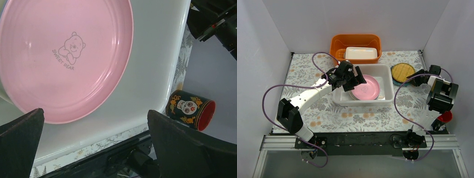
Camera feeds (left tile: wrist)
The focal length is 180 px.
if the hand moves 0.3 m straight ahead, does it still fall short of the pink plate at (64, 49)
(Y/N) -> N.
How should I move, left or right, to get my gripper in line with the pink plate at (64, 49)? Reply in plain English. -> Relative to the end effector, the pink plate at (64, 49) falls on the left.
